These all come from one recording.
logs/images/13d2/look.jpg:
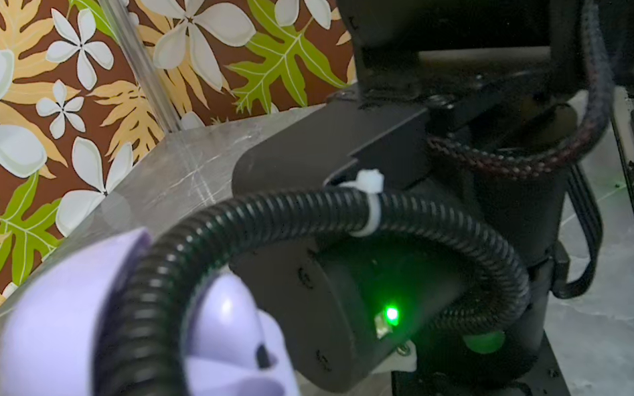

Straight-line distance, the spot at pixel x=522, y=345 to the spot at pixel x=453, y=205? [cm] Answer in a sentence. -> Between the spot at pixel x=522, y=345 and the spot at pixel x=453, y=205, the distance is 9.8 cm.
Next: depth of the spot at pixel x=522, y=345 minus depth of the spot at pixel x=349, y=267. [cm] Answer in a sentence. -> From the viewpoint, the spot at pixel x=522, y=345 is farther than the spot at pixel x=349, y=267 by approximately 7.6 cm.
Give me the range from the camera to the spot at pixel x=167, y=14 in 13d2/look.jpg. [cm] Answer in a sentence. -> The spot at pixel x=167, y=14 in 13d2/look.jpg lies at roughly 81.2 cm from the camera.
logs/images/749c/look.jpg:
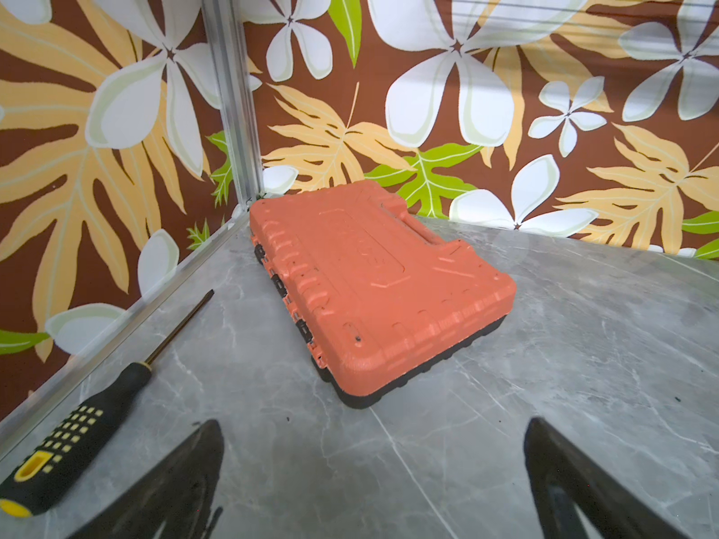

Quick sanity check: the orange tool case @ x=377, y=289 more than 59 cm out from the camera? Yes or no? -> No.
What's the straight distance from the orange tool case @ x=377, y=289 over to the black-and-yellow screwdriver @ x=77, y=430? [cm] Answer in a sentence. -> Measured point to point, the orange tool case @ x=377, y=289 and the black-and-yellow screwdriver @ x=77, y=430 are 22.0 cm apart.
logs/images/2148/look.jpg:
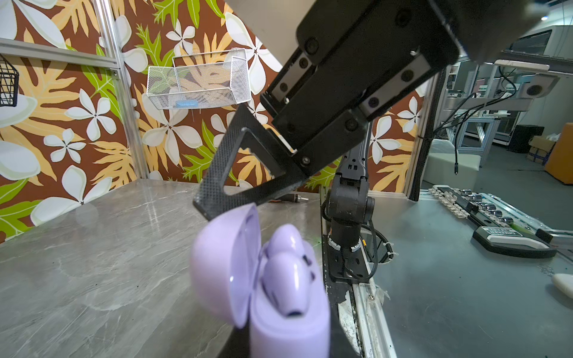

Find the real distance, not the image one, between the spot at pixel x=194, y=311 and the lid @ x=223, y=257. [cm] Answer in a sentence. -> Measured point to point, the spot at pixel x=194, y=311 and the lid @ x=223, y=257 are 33.8 cm apart.
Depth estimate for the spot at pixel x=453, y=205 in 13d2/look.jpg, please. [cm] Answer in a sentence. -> Looking through the camera, the spot at pixel x=453, y=205 in 13d2/look.jpg is about 12.8 cm away.
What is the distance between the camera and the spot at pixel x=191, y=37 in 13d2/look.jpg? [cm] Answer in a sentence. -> Relative to the camera, the spot at pixel x=191, y=37 in 13d2/look.jpg sits at a depth of 82.8 cm.
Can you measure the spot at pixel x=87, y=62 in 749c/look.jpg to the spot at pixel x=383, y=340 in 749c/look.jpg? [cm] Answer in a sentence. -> The direct distance between the spot at pixel x=87, y=62 in 749c/look.jpg and the spot at pixel x=383, y=340 in 749c/look.jpg works out to 34.9 cm.
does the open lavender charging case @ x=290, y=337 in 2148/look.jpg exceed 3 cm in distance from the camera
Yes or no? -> Yes.
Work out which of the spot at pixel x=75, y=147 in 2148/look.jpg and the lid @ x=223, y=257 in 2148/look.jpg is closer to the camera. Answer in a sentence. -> From the camera's viewpoint, the closer of the spot at pixel x=75, y=147 in 2148/look.jpg and the lid @ x=223, y=257 in 2148/look.jpg is the lid @ x=223, y=257 in 2148/look.jpg.
